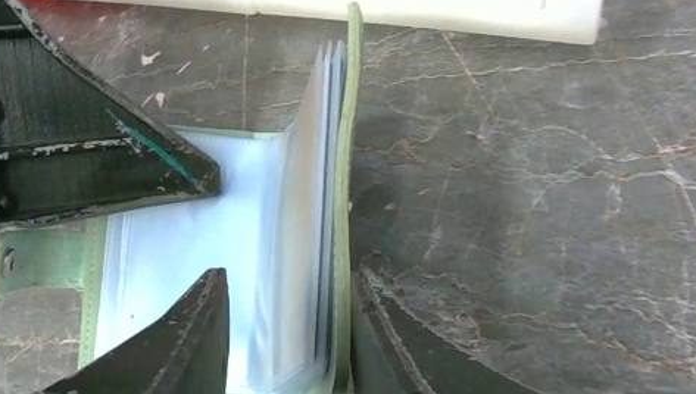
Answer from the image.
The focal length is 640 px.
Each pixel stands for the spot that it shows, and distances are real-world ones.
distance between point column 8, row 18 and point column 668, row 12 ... 208 mm.
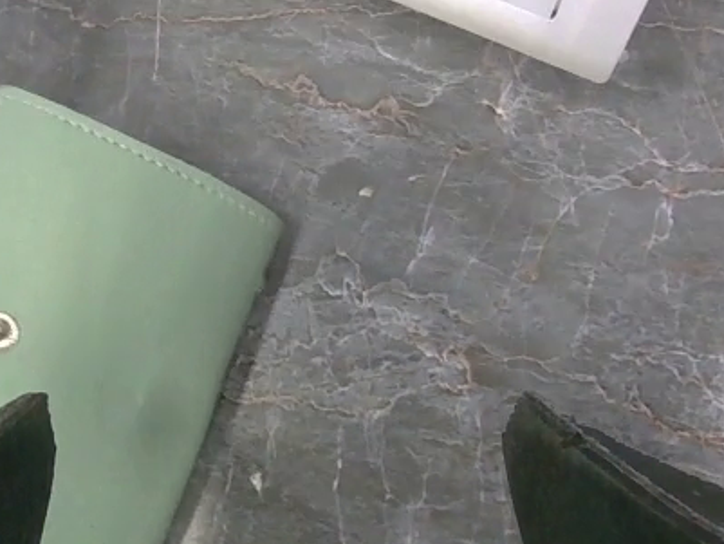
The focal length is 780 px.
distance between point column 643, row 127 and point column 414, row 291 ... 66 mm.
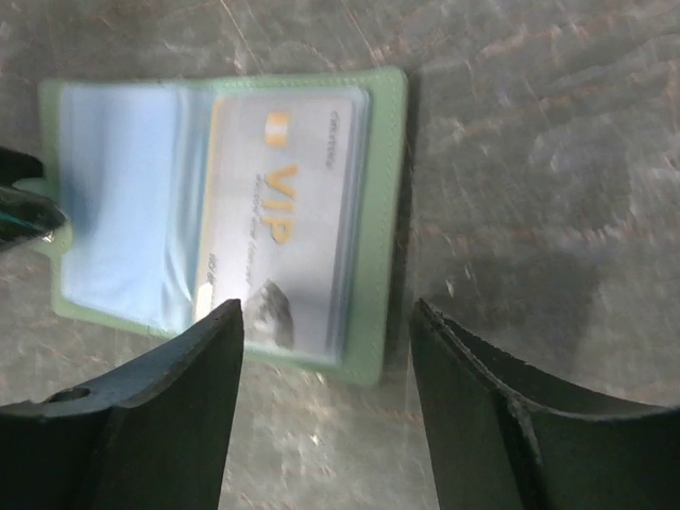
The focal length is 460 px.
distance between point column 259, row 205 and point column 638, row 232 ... 117 mm.
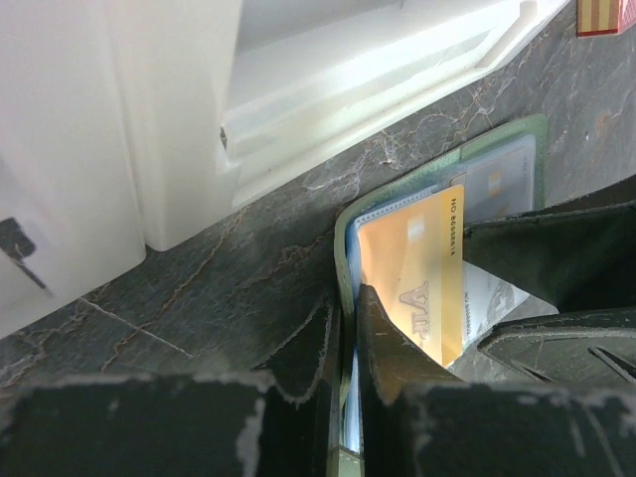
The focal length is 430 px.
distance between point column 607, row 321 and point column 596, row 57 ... 182 mm.
